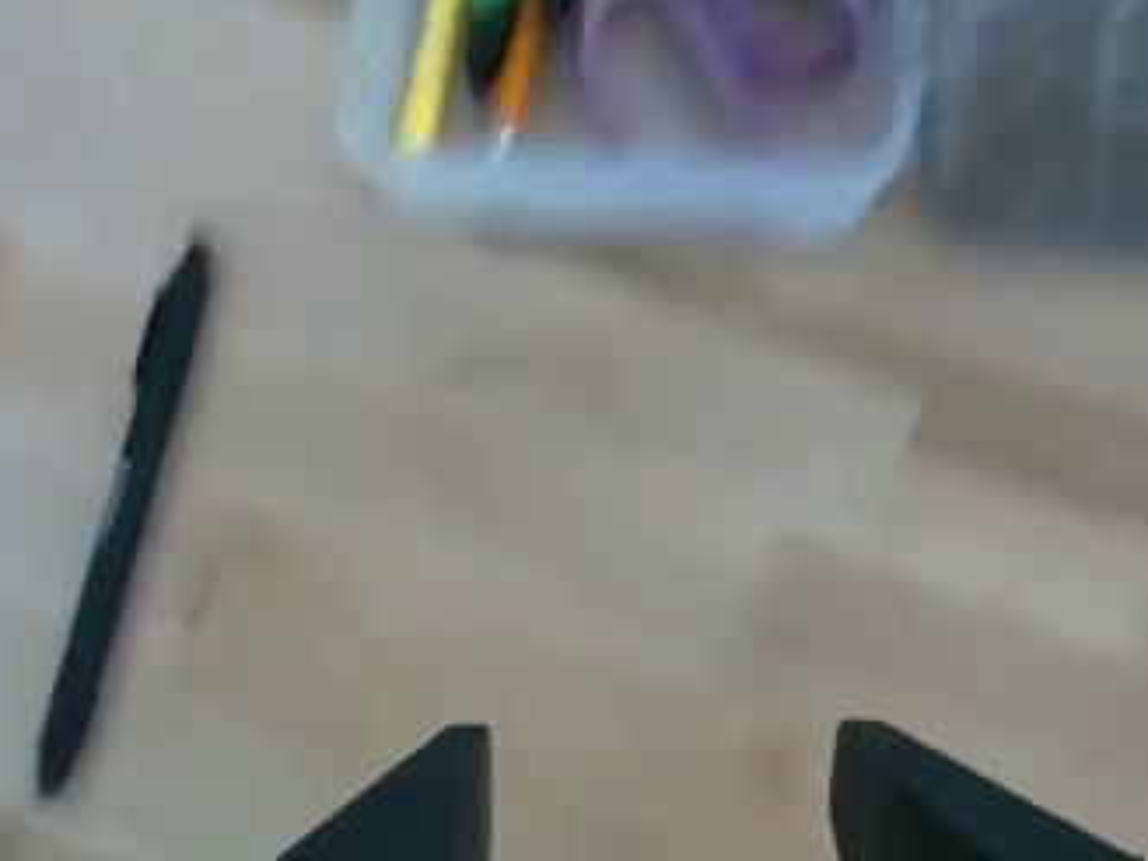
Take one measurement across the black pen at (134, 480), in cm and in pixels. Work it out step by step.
Real span ~ 14.9 cm
Endpoints: (54, 796), (198, 233)
Span in pixels = sqrt((198 - 54)**2 + (796 - 233)**2) = 581 px
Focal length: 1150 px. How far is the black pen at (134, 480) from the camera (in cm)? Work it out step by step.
Distance from the camera = focal length * real span / span in pixels = 1150 * 14.9 / 581 = 29.5 cm
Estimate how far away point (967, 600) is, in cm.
26.7
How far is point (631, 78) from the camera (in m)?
0.298
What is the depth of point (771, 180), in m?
0.252
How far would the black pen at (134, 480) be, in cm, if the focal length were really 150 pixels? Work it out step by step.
Distance from the camera = focal length * real span / span in pixels = 150 * 14.9 / 581 = 3.8 cm
